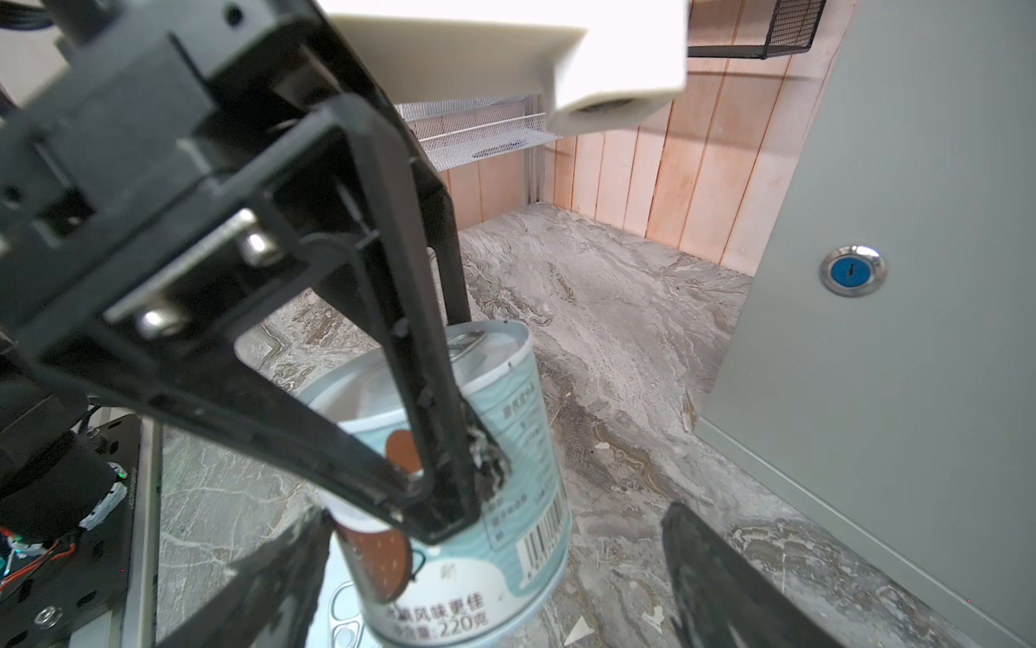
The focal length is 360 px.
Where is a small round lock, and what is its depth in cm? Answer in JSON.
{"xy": [854, 271], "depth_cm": 19.4}
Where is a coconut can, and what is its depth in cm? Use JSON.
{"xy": [458, 592], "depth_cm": 8.6}
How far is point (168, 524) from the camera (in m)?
0.291
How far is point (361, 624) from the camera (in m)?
0.183
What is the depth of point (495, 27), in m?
0.080
